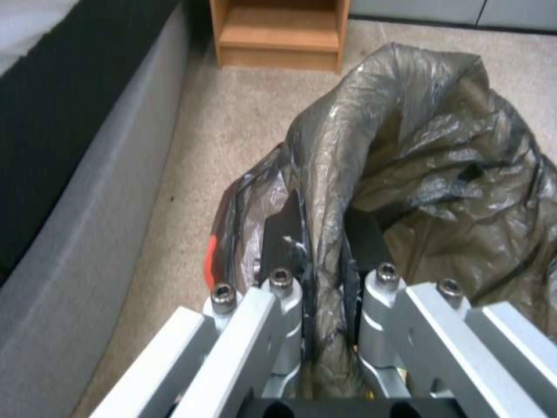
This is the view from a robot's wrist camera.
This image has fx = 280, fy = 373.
range delta the spot at (479, 21) minus the spot at (79, 283): 67 centimeters.
closer to viewer the spot at (19, 356) vs the spot at (65, 385): The spot at (19, 356).
the spot at (331, 39) depth: 89 centimeters.
depth reading for the spot at (105, 312): 46 centimeters.
the spot at (127, 359) distance from lens: 47 centimeters.
real distance the spot at (105, 312) to the spot at (331, 39): 81 centimeters.
line length the spot at (479, 21) to the spot at (127, 359): 139 centimeters.
